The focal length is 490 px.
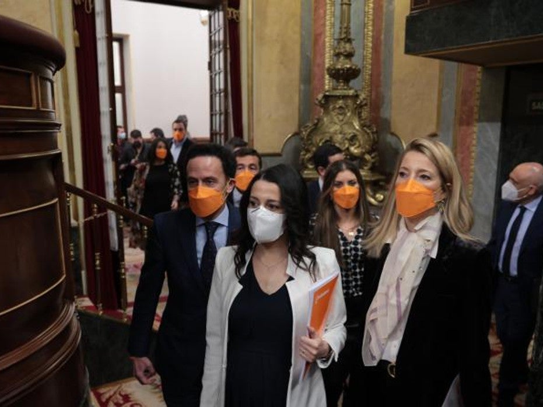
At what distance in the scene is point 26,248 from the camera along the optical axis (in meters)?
1.80

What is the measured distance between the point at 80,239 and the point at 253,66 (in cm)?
311

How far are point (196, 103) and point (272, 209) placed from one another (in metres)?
10.6

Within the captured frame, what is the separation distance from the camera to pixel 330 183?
106 inches

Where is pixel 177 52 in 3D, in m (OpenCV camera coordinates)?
(-2.21, -3.57, 11.63)

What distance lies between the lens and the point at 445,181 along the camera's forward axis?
1.82m

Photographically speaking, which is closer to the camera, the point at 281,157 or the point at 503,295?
the point at 503,295

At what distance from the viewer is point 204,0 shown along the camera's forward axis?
649cm

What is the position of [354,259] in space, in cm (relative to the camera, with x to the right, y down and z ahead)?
(42, 29, 245)

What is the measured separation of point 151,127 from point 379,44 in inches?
276

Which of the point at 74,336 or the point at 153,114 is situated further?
the point at 153,114

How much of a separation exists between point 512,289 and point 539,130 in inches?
78.2

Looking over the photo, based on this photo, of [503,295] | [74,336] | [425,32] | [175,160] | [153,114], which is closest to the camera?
[74,336]

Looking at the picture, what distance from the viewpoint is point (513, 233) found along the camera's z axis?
2940mm

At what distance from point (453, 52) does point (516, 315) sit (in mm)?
2055

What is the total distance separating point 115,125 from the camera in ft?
17.0

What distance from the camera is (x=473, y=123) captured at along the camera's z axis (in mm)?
4620

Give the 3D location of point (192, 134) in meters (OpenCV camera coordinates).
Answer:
(-1.91, -1.68, 11.93)

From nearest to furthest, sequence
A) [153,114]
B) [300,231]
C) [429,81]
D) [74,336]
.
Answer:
[300,231] < [74,336] < [429,81] < [153,114]

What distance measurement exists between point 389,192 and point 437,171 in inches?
9.4

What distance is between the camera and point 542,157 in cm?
424

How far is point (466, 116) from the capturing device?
4669 mm
